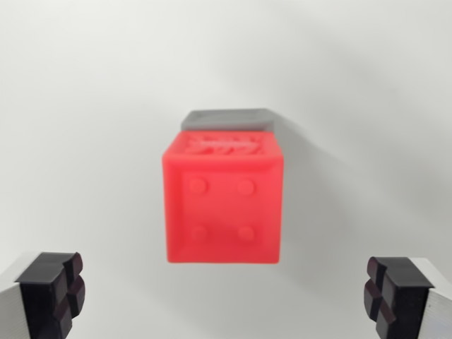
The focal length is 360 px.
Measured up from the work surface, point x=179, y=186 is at 4.2 in.
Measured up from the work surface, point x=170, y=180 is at 4.2 in.
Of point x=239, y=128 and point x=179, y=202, point x=239, y=128 is lower.
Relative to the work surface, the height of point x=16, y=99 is 0.0 in.
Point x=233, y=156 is 4.0 in above the work surface.
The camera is 10.1 in above the work surface.
